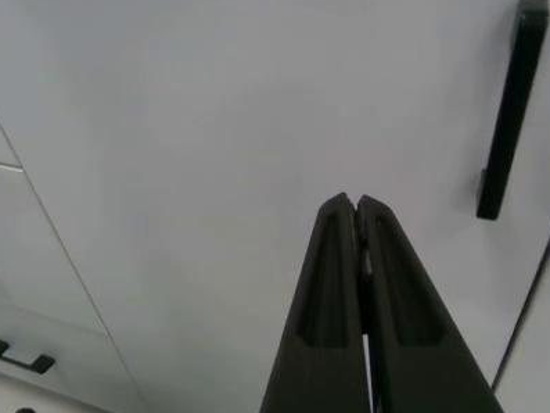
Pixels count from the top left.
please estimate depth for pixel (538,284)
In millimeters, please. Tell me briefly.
From the viewpoint of this photo, pixel (538,284) is 235 mm away.

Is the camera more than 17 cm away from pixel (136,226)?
yes

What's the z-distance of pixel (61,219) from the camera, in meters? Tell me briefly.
Seen from the camera, pixel (61,219) lies at a depth of 0.397 m.

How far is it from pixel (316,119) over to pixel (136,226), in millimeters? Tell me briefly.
Pixel (136,226) lies at a distance from pixel (316,119) of about 187 mm.

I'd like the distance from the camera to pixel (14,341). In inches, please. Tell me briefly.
Looking through the camera, pixel (14,341) is about 25.2 in away.

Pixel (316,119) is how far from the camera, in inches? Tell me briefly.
Pixel (316,119) sits 9.0 in from the camera.

